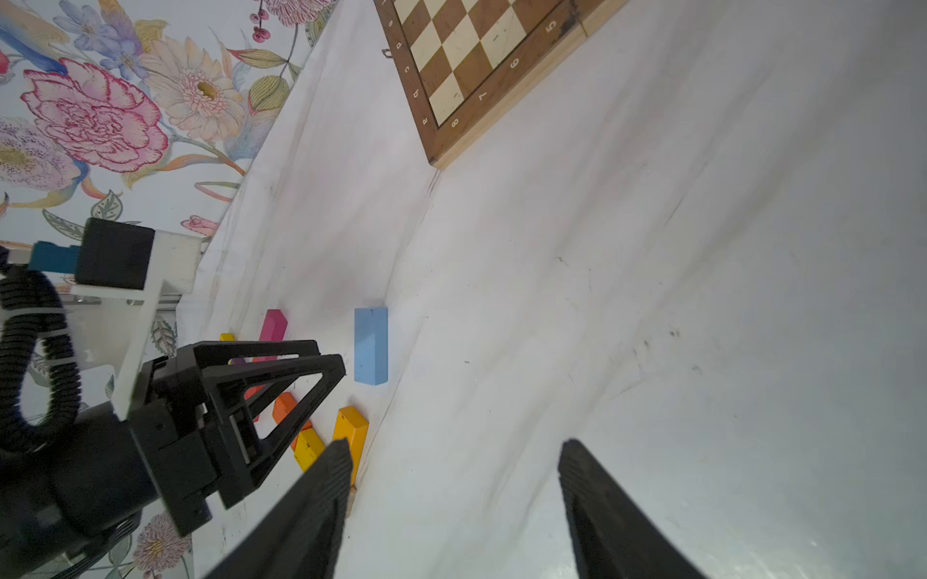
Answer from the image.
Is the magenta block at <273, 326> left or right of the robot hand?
Left.

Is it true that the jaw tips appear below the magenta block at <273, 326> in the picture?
Yes.

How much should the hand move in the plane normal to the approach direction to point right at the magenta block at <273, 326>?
Left by 21.6 cm, then down by 13.4 cm.

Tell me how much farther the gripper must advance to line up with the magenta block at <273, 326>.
25.8 cm.

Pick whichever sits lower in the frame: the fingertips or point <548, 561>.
Point <548, 561>.

